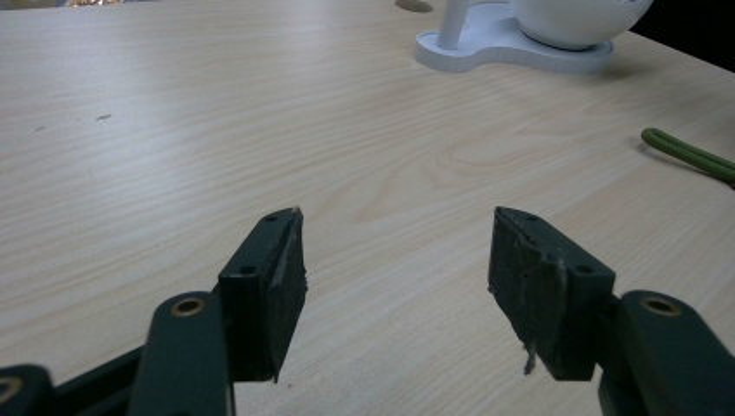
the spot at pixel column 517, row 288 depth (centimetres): 8.8
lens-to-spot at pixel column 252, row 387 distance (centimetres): 13.6
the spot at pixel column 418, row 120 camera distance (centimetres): 27.8
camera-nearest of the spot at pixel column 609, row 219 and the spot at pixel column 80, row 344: spot at pixel column 80, row 344
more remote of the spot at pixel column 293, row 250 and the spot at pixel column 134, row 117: spot at pixel column 134, row 117
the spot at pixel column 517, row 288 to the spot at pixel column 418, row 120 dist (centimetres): 20.8
